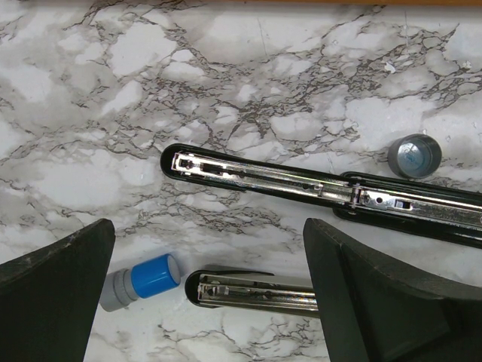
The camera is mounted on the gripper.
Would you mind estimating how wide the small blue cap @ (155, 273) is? My estimate is 2.6 cm.
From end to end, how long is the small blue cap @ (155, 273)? That's around 3.7 cm.
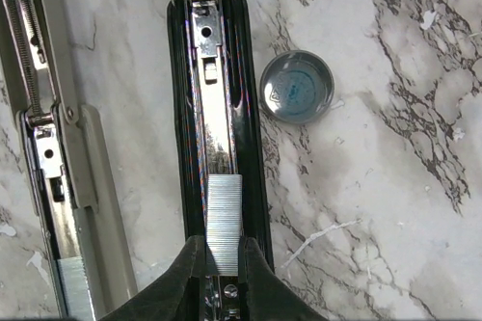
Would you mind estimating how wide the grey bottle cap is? My estimate is 3.1 cm.
